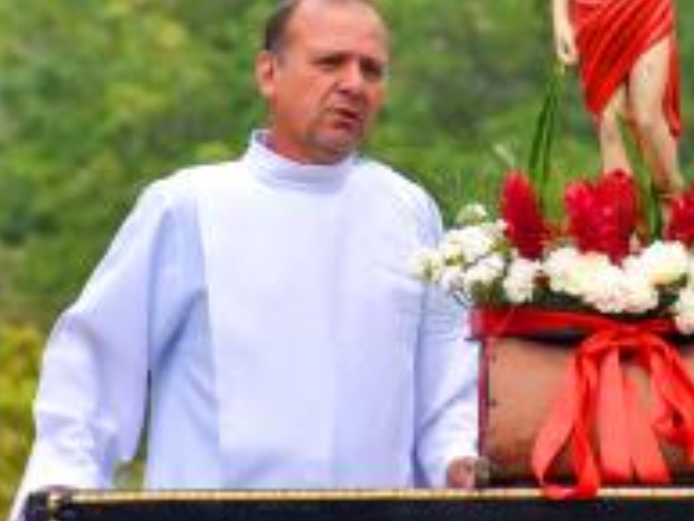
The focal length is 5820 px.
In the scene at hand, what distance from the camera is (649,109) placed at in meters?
12.3

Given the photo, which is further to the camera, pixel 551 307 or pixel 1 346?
pixel 1 346

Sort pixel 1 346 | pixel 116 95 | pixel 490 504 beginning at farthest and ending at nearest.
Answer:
pixel 116 95 → pixel 1 346 → pixel 490 504

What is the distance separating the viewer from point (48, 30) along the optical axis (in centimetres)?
6275

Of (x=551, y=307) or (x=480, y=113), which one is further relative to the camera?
(x=480, y=113)

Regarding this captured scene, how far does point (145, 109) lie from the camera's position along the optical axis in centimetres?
5372

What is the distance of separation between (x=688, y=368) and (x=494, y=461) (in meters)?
0.41

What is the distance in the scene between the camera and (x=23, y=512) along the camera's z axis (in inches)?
424

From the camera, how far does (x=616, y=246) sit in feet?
36.4

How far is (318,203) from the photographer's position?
11.8 m

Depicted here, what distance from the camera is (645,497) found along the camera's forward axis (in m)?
10.6

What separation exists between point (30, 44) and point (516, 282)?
173 feet

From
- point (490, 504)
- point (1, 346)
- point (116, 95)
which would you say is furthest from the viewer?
point (116, 95)

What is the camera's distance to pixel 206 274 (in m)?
11.8

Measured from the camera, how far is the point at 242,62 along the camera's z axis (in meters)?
54.1

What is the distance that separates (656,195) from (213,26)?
4576 centimetres

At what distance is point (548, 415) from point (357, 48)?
3.28ft

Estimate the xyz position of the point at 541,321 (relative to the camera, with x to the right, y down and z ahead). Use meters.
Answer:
(0.37, 0.12, 11.03)

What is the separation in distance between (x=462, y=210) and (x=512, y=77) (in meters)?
40.1

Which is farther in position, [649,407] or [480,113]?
[480,113]

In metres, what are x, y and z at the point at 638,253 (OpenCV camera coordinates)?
(0.55, -0.01, 11.07)

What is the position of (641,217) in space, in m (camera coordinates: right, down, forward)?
(0.58, -0.09, 11.52)

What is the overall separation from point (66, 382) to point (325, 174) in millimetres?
693
